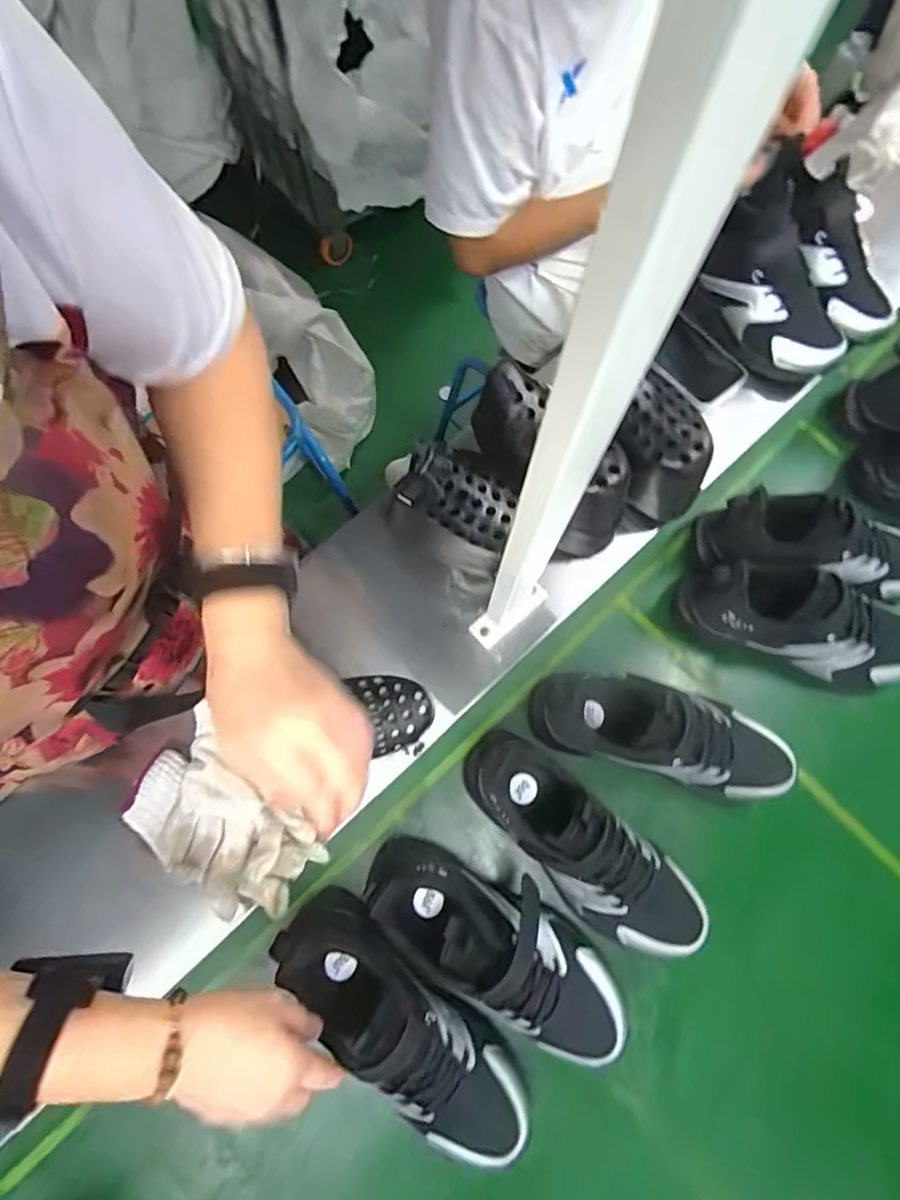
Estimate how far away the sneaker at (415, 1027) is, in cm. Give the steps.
Opposite edges: (286, 923), (524, 1146)
Physical size across the view ≈ 26.3 cm
Apparent size = √((524 − 286)² + (1146 − 923)²) = 326 px
Focal length ≈ 560 px
Distance = focal length × physical size / apparent size = 560 × 26.3 / 326 = 45.2 cm
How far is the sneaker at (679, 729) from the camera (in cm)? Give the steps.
Opposite edges: (529, 695), (798, 769)
Physical size across the view ≈ 26.4 cm
Apparent size = √((798 − 529)² + (769 − 695)²) = 279 px
Distance = focal length × physical size / apparent size = 560 × 26.4 / 279 = 53.0 cm
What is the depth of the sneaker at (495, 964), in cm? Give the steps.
Opposite edges: (366, 877), (627, 1029)
Physical size across the view ≈ 26.1 cm
Apparent size = √((627 − 366)² + (1029 − 877)²) = 302 px
Distance = focal length × physical size / apparent size = 560 × 26.1 / 302 = 48.4 cm
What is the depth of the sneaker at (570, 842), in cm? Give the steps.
Opposite edges: (467, 754), (696, 951)
Physical size across the view ≈ 26.4 cm
Apparent size = √((696 − 467)² + (951 − 754)²) = 302 px
Distance = focal length × physical size / apparent size = 560 × 26.4 / 302 = 49.0 cm
